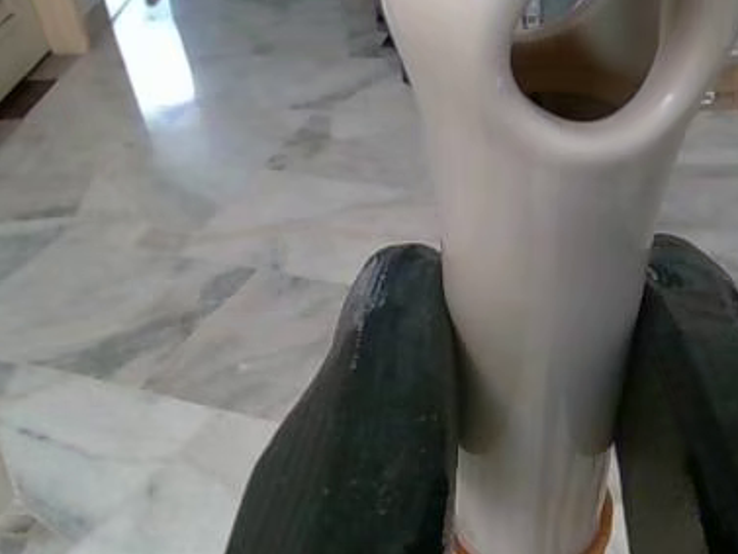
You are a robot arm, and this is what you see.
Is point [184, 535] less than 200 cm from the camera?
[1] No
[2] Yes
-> 2
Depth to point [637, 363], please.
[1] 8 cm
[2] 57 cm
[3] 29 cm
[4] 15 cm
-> 1
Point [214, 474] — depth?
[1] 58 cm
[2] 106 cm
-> 2
